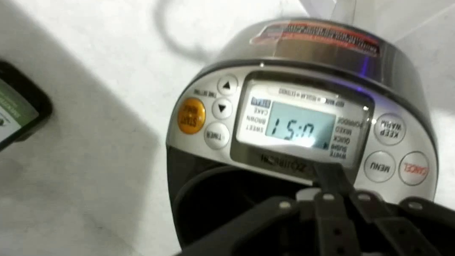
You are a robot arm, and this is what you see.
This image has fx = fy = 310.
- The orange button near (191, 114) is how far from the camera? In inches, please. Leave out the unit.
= 8.1
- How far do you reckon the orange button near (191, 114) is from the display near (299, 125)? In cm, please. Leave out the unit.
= 7.2
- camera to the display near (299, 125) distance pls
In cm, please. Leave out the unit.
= 19.2
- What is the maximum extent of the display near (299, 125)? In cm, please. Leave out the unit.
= 4.0
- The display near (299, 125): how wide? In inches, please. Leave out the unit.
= 0.9
